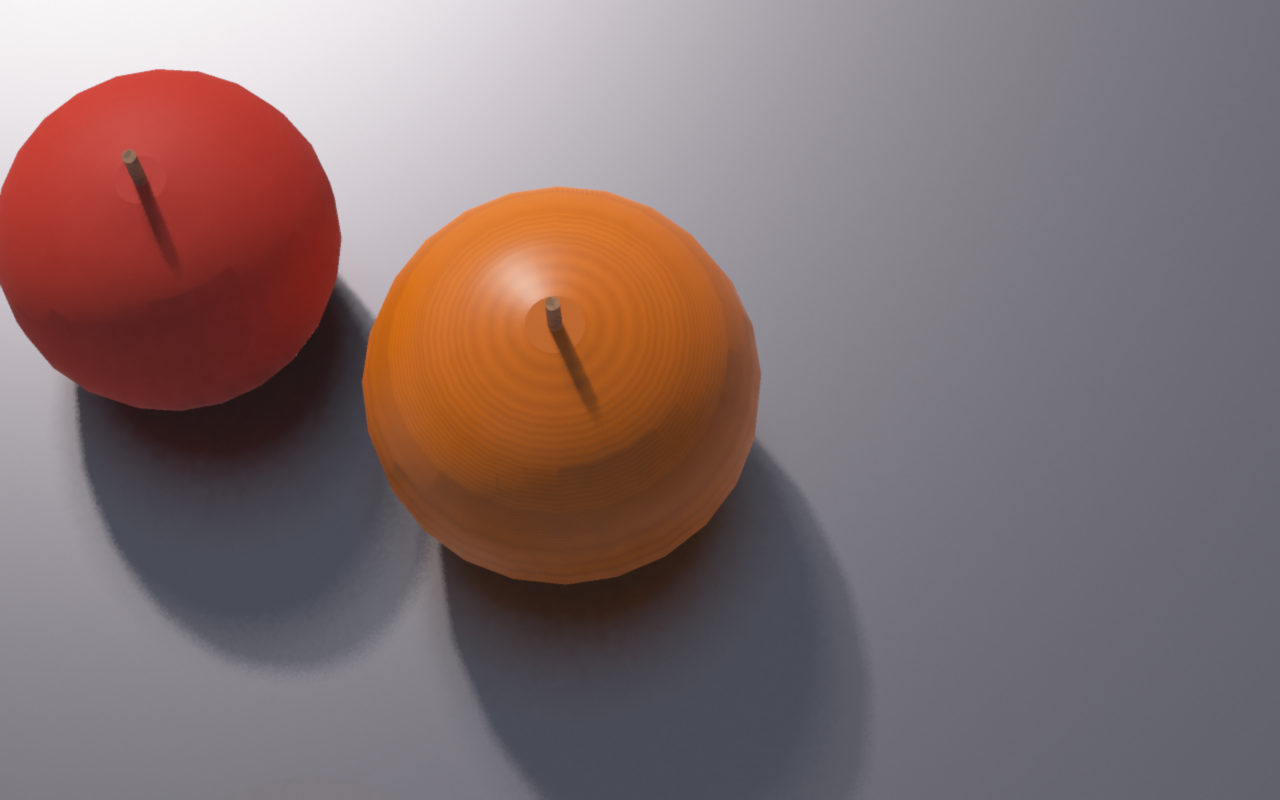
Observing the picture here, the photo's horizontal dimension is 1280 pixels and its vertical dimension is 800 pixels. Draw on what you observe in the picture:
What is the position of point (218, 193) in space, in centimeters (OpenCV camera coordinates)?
(-7.3, -3.6, 46.8)

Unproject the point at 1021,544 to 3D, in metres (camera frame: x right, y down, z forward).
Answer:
(0.071, 0.027, 0.504)

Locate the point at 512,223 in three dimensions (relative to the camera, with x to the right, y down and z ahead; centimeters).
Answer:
(-2.2, -3.0, 46.2)

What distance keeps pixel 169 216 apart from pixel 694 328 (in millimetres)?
93

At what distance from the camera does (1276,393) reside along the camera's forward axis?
0.513m

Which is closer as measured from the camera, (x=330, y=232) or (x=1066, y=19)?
(x=330, y=232)

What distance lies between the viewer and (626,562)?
46.8 cm

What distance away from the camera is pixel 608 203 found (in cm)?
46.8

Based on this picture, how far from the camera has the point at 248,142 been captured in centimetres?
47.5

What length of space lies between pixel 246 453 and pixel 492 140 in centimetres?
7.9

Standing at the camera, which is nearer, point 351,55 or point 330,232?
point 330,232

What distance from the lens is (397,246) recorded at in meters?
0.524

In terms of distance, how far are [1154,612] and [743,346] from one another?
97 millimetres

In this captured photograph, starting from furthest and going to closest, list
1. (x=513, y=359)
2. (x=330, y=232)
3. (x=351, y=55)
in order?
(x=351, y=55) → (x=330, y=232) → (x=513, y=359)

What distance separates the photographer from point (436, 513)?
46.4cm

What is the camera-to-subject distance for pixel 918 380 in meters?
0.515

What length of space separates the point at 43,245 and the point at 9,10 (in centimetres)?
9.1

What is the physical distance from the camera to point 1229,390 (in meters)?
0.513

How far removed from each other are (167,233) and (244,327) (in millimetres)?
22

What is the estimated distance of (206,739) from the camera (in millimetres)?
495

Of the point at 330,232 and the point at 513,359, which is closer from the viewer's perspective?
the point at 513,359

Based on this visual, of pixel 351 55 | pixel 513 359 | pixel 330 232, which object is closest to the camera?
pixel 513 359
